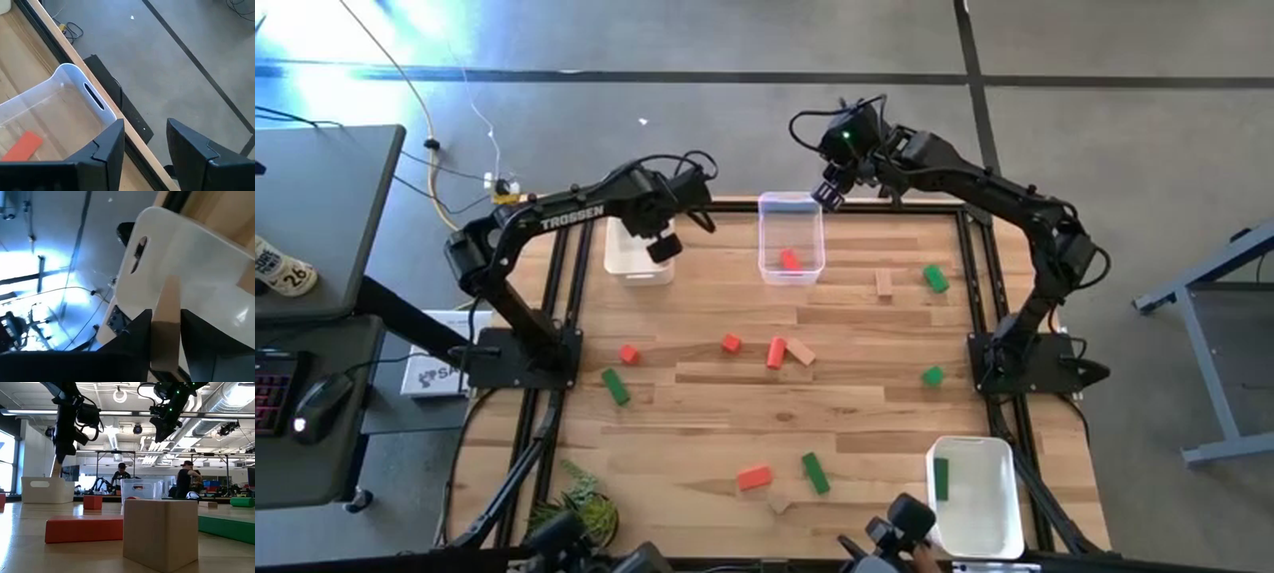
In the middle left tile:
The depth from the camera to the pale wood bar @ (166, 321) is 9 centimetres.
